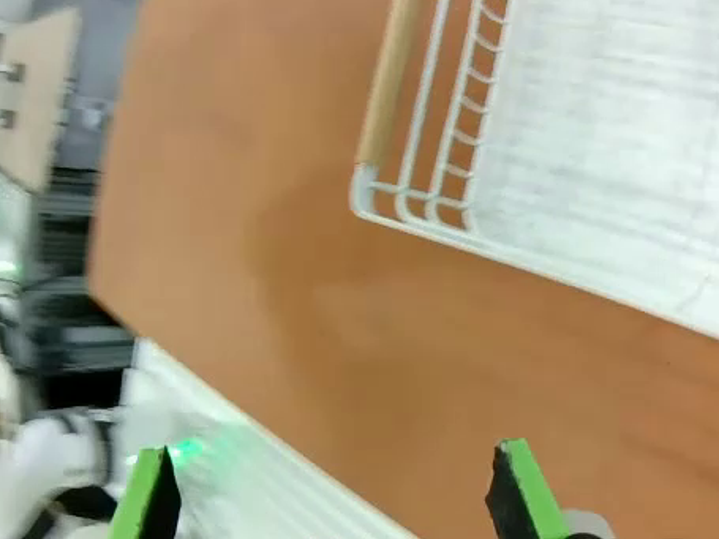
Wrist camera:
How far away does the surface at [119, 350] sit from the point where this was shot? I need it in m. 2.120 m
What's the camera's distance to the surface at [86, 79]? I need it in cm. 330.9 cm
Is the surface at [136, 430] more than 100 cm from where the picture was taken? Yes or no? No
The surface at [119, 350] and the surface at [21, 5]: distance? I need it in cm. 412.0 cm
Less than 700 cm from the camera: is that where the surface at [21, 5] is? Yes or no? Yes
